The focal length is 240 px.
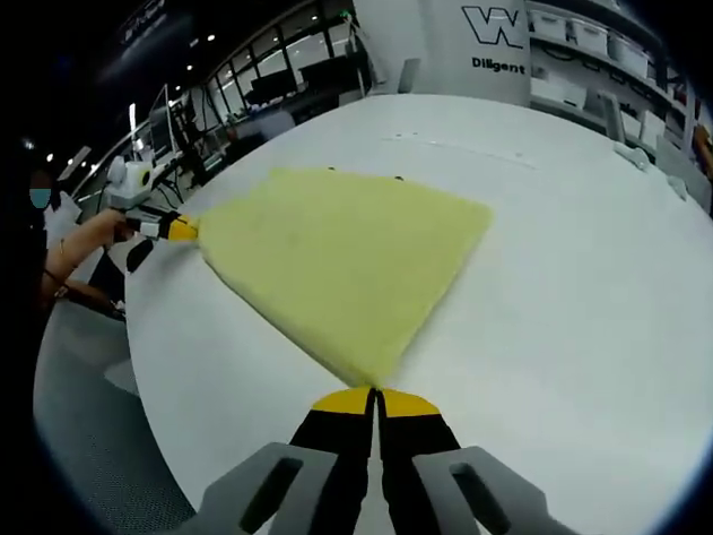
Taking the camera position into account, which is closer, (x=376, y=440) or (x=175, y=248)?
(x=376, y=440)

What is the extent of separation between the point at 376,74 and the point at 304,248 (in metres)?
2.516

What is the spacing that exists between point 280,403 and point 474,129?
55.1 centimetres

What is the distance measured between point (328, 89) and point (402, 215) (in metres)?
2.383

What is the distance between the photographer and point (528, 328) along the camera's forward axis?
0.430 ft

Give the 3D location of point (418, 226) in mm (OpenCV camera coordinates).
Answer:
(56, -37, 209)

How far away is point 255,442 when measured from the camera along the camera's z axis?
4.78 inches

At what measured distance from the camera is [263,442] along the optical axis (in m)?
0.121

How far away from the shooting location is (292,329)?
0.174 m

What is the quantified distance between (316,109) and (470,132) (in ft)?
6.722

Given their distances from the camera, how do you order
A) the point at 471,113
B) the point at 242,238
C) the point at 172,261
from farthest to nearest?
the point at 471,113 → the point at 172,261 → the point at 242,238

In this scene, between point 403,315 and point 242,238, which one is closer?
point 403,315

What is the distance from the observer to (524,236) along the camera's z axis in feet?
0.603

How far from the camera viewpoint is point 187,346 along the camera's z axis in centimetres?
19.1

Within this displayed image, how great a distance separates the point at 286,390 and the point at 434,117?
0.630 metres

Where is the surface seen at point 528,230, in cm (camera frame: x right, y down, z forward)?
(16.8, -3.9, 18.9)

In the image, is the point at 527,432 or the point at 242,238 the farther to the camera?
the point at 242,238

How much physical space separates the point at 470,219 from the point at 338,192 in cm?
15.9

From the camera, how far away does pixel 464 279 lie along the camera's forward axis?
0.171 meters

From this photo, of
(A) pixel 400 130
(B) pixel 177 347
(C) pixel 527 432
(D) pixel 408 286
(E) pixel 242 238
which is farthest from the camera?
(A) pixel 400 130

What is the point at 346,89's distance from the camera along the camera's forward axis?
196.1cm

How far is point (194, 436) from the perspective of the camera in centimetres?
12.7

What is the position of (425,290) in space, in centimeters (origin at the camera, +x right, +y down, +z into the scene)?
(4.9, 1.6, 16.3)
